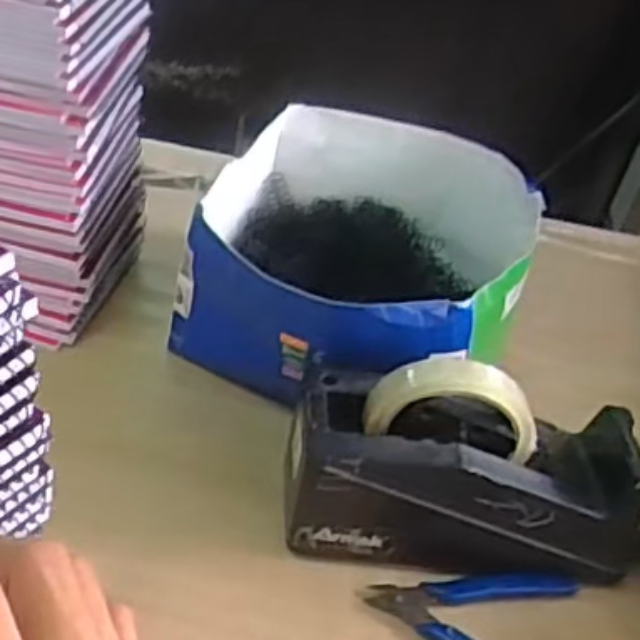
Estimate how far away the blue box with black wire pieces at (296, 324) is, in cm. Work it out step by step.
Endpoints: (182, 255), (532, 253)
Actual span ≈ 25.8 cm
Span in the image = sqrt((532 - 182)^2 + (255 - 253)^2) = 350 px
Focal length ≈ 950 px
Depth = focal length * actual span / span in the image = 950 * 25.8 / 350 = 70.0 cm
